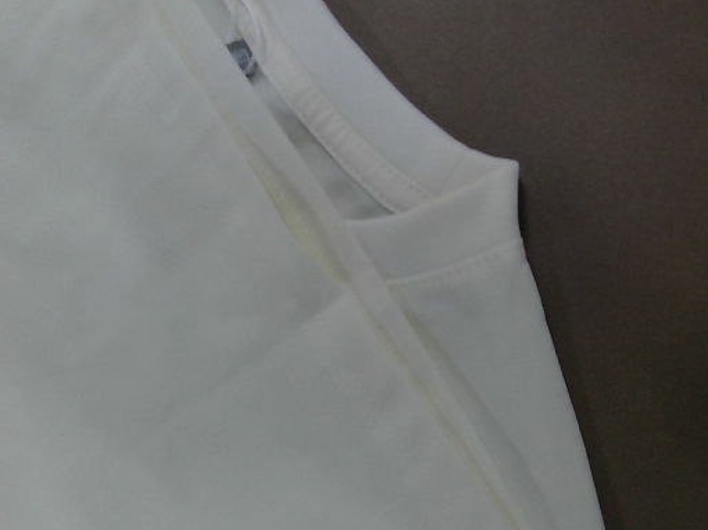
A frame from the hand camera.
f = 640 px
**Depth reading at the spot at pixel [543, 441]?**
17.6 cm

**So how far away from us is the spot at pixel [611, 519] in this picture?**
17.1 cm

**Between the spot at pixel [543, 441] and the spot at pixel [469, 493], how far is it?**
2.6 cm

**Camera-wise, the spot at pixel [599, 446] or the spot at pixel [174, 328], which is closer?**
the spot at pixel [599, 446]

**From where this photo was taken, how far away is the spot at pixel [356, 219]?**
19.8 cm

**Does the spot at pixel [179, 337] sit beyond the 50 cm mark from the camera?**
no

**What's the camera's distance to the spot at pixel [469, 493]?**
18.0 cm

